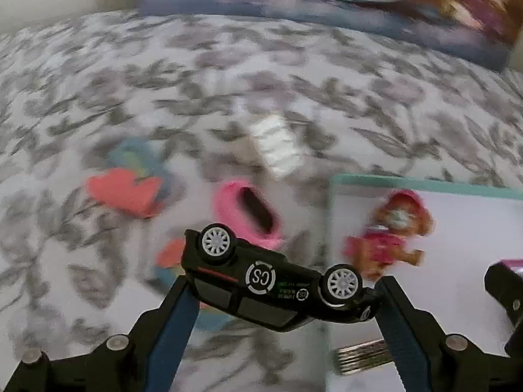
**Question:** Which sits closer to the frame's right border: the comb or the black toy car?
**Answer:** The comb

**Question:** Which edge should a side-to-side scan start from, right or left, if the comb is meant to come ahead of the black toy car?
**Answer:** Right

